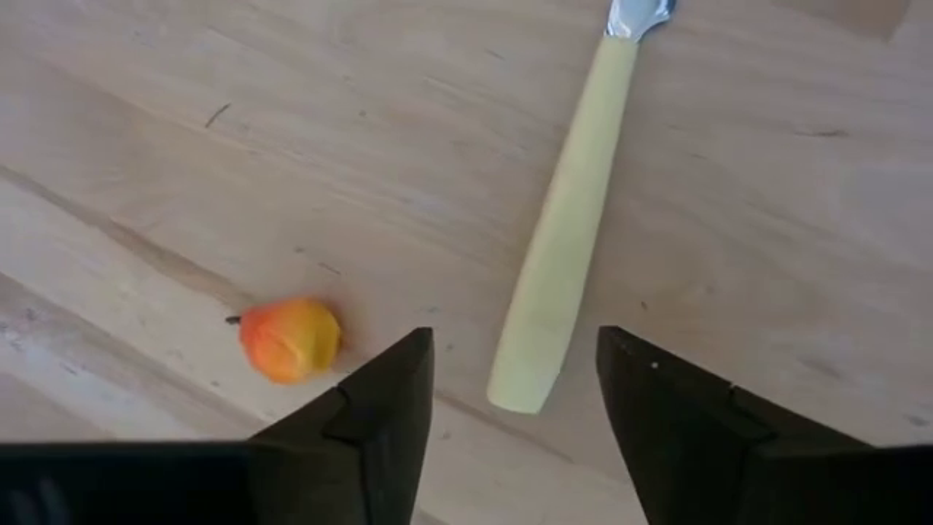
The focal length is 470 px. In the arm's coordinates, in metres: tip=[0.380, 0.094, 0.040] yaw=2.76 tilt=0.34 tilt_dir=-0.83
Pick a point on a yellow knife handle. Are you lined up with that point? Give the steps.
Yellow knife handle: pixel (561, 263)
Where the gripper would land: (536, 306)
Gap right in the image ≈ 0.006 m
Gap up in the image ≈ 0.013 m
Image right, in the arm's axes = (cos(yaw), sin(yaw)) = (cos(2.76), sin(2.76)) = (-0.928, 0.372)
Image up, in the arm's axes = (-sin(yaw), cos(yaw)) = (-0.372, -0.928)
Move = gap right · image right + gap up · image up = 0.006 · (-0.928, 0.372) + 0.013 · (-0.372, -0.928) = (-0.010, -0.010) m
New position = tip + move = (0.380, 0.094) + (-0.010, -0.010) = (0.370, 0.084) m
Length of the move = √((-0.010)² + (-0.010)²) = 0.014 m
Lined up (within 0.02 m)? 0.014 < 0.02, so yes
